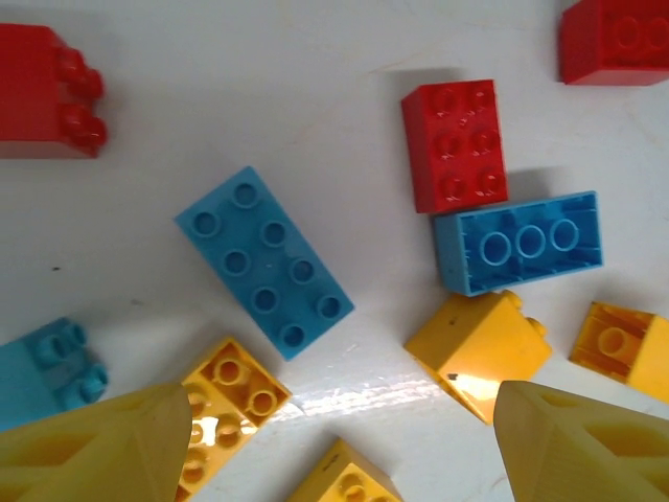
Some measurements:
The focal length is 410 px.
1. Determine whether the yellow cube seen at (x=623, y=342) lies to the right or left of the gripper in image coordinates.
Right
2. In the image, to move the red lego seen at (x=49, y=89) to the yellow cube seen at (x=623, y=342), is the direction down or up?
Down
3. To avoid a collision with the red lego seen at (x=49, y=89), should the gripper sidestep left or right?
Right
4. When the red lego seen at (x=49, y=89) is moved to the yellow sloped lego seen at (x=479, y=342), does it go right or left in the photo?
Right
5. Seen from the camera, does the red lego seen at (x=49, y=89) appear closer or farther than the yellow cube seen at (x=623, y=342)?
Closer
